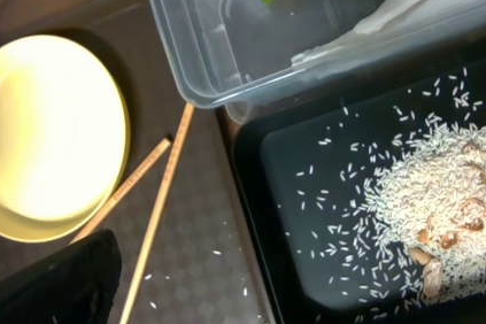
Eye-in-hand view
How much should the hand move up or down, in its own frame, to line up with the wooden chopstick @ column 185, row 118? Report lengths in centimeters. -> You'd move 5.8 centimeters down.
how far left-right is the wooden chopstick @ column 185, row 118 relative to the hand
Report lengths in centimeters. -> I'd say 10.2 centimeters to the left.
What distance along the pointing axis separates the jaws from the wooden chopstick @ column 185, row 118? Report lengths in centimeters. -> About 23.1 centimeters.
